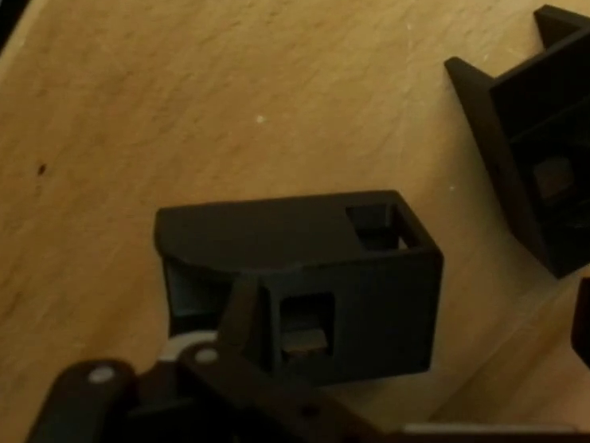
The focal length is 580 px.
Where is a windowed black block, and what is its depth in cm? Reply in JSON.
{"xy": [324, 268], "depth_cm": 16.5}
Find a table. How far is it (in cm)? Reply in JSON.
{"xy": [236, 102], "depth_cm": 17.5}
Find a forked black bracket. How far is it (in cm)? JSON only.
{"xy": [571, 141], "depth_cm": 15.3}
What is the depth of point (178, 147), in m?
0.178
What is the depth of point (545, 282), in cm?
22.9
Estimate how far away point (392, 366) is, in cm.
18.7
